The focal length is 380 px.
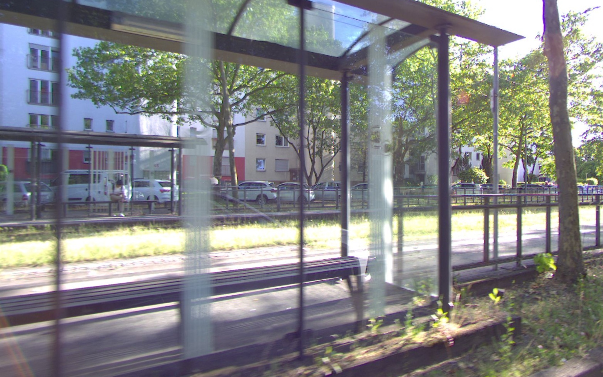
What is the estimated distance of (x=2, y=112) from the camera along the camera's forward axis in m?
30.4

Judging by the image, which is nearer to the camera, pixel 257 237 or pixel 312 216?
pixel 257 237

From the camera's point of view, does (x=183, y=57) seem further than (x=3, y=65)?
No

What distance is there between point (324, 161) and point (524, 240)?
121 feet

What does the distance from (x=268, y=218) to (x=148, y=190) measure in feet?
38.0

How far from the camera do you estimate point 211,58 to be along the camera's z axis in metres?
2.28

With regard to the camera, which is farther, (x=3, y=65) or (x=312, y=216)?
(x=3, y=65)

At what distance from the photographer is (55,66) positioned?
71.3 inches

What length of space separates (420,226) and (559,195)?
6507 millimetres

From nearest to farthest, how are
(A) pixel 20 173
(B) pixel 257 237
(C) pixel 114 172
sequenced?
(A) pixel 20 173 → (B) pixel 257 237 → (C) pixel 114 172

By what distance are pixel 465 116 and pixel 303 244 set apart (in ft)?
80.3

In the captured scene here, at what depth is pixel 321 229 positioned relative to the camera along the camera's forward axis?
10.1 m

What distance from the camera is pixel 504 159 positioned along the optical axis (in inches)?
2703

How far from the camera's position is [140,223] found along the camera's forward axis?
10752 mm

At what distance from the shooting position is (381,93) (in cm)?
292

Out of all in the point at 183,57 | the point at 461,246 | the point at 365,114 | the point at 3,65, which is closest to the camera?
the point at 183,57

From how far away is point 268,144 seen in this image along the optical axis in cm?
4422

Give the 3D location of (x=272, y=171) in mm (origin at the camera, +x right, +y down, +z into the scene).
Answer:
(-3370, -1909, 44548)

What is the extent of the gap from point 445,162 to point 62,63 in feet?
8.77

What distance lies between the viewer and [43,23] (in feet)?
5.96

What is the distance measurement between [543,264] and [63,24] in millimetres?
5612

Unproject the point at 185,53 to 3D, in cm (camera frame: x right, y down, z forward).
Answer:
(-65, -73, 213)

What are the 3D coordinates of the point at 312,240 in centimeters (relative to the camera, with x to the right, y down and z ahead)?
(26, 117, 896)
